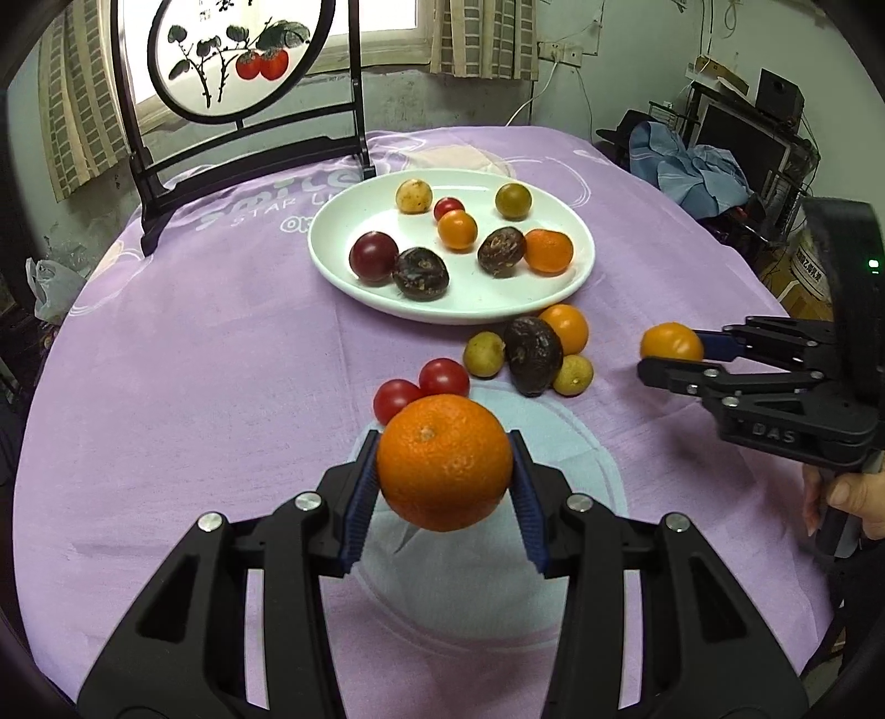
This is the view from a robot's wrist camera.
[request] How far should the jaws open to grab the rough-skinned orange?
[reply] 0.042 metres
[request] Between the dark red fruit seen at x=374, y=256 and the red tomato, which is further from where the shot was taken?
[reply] The red tomato
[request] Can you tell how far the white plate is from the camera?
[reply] 0.309 metres
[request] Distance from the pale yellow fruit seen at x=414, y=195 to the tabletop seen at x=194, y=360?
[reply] 0.256 metres
